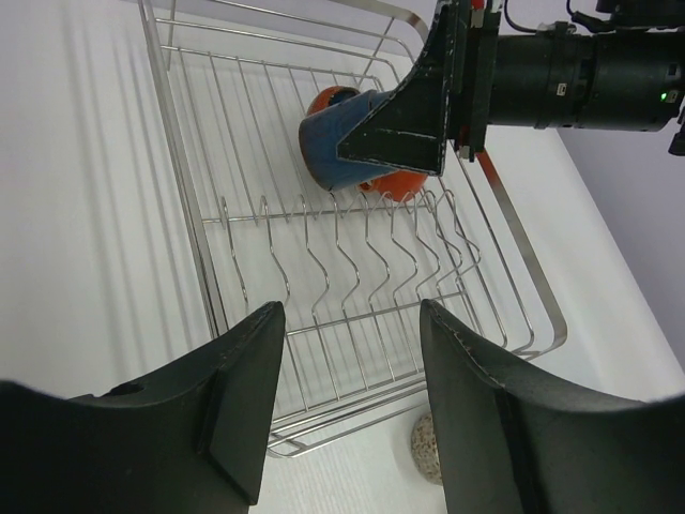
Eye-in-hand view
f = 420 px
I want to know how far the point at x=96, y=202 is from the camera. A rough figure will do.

That's 34 cm.

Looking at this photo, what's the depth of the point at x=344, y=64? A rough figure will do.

It's roughly 56 cm from the lens.

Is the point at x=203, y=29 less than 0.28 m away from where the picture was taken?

no

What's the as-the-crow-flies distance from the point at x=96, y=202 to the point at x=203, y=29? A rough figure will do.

I get 25 cm.

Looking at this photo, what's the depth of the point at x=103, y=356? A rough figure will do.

Its depth is about 30 cm.

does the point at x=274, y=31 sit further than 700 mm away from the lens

no

